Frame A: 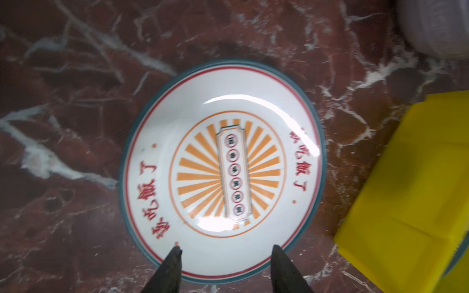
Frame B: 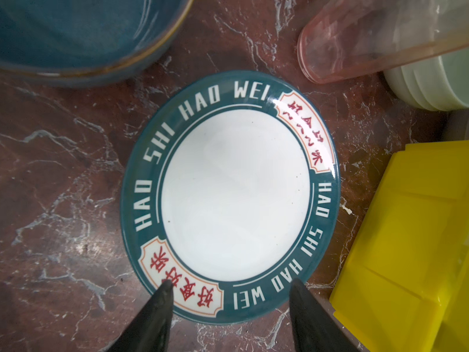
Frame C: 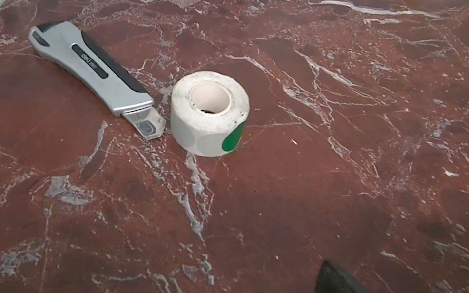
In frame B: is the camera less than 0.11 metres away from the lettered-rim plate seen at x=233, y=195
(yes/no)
No
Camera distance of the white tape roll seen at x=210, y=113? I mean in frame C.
The white tape roll seen at x=210, y=113 sits 0.242 metres from the camera.
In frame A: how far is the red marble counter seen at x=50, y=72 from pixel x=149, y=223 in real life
From pixel x=149, y=223 to the red marble counter seen at x=50, y=72 it is 0.132 metres.
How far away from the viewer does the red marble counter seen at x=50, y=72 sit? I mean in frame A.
Looking through the camera, the red marble counter seen at x=50, y=72 is about 0.129 metres away.
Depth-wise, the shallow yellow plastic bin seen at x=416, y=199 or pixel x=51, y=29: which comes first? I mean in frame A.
For the shallow yellow plastic bin seen at x=416, y=199 versus pixel x=51, y=29, closer to the camera is pixel x=51, y=29.
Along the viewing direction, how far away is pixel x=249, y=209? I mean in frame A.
The camera is separated from pixel x=249, y=209 by 0.200 metres.
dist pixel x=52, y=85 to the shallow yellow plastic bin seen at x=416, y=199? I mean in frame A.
The estimated distance from the shallow yellow plastic bin seen at x=416, y=199 to pixel x=52, y=85 is 0.355 metres.
